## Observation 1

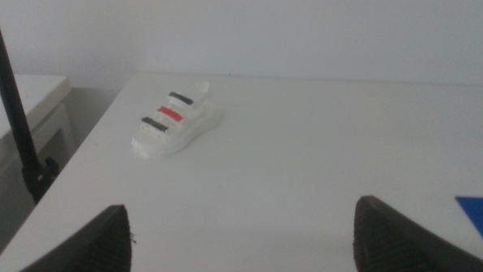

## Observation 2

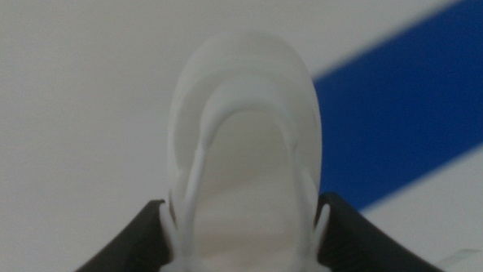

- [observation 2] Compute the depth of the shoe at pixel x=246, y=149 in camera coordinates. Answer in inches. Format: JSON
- {"answer_in": 8.0}
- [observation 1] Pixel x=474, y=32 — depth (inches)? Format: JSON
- {"answer_in": 23.6}
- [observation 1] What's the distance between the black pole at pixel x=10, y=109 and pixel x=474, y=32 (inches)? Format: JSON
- {"answer_in": 26.8}
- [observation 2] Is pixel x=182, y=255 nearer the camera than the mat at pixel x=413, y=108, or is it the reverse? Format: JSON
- {"answer": "pixel x=182, y=255"}
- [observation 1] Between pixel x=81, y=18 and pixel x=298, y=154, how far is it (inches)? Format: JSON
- {"answer_in": 17.1}
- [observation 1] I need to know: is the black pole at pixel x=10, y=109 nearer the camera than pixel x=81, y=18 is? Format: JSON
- {"answer": true}
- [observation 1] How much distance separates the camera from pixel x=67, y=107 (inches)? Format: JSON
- {"answer_in": 27.8}
